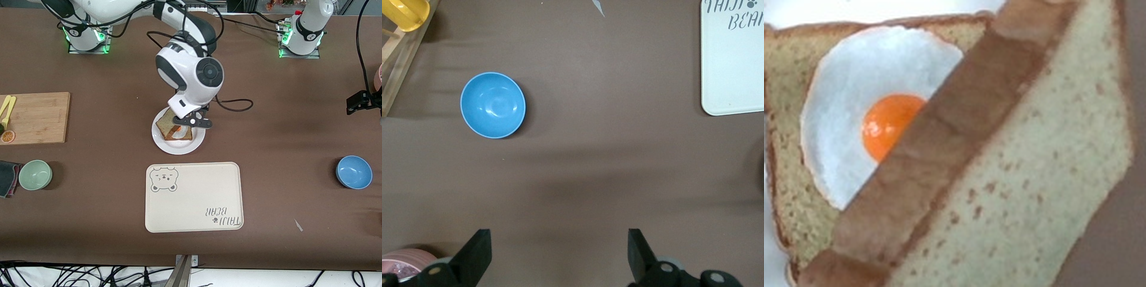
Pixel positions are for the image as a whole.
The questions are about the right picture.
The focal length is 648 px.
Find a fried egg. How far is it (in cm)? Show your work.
Location: (881, 119)
Opposite edges: (807, 167), (914, 28)
Size in pixels = √((914 - 807)² + (167 - 28)²) = 175 px
Real size ≈ 8.0 cm
Distance from the camera = focal length · real size / size in pixels = 648 · 8.0 / 175 = 29.6 cm
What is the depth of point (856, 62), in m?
0.29
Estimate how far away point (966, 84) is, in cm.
16.8
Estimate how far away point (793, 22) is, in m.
0.30
